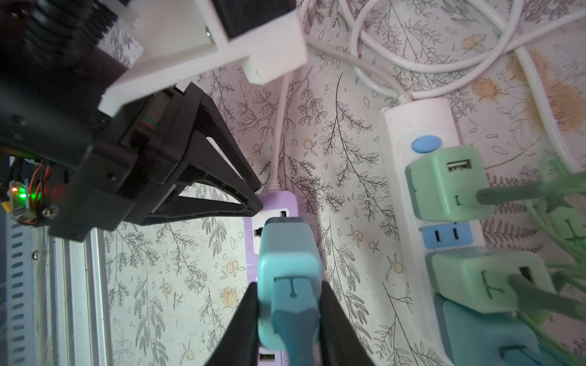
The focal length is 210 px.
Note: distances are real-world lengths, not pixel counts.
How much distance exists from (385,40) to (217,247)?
0.866 ft

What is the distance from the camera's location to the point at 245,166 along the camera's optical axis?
155 mm

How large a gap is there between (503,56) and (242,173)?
10.16 inches

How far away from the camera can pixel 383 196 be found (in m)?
0.193

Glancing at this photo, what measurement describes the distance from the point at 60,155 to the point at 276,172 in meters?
0.148

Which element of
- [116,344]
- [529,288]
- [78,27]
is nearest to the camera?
[78,27]

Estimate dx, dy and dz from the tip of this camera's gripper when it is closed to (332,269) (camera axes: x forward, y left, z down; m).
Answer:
(0.097, -0.040, 0.028)

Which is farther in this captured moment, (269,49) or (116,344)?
(116,344)

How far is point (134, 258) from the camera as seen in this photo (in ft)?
0.746

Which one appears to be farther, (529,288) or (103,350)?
(103,350)

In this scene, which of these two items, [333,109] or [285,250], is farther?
[333,109]

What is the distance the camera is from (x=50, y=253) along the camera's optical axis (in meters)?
0.242

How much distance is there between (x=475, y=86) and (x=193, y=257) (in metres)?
0.318

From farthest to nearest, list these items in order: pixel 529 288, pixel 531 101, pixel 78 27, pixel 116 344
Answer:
pixel 116 344 → pixel 531 101 → pixel 529 288 → pixel 78 27

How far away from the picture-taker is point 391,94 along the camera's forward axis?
7.84 inches

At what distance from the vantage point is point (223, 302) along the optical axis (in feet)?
0.674

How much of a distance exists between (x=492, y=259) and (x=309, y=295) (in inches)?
4.27

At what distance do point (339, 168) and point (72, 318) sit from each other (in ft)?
1.089

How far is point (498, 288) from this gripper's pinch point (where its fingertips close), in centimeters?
10.1

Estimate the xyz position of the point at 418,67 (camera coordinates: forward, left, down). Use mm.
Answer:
(196, -123, -100)

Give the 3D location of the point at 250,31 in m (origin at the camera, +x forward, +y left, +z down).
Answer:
(0.074, 0.014, -0.050)

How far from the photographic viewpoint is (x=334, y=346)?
6.5 centimetres

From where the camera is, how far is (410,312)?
0.179 m

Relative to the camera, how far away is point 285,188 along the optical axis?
20.9 centimetres

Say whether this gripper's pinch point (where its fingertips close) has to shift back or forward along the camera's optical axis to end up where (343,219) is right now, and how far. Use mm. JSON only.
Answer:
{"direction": "forward", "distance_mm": 101}

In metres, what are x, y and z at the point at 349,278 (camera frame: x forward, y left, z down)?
(0.189, -0.056, 0.085)

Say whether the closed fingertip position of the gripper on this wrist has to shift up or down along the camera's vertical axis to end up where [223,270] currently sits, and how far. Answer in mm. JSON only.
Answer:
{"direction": "down", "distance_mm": 36}
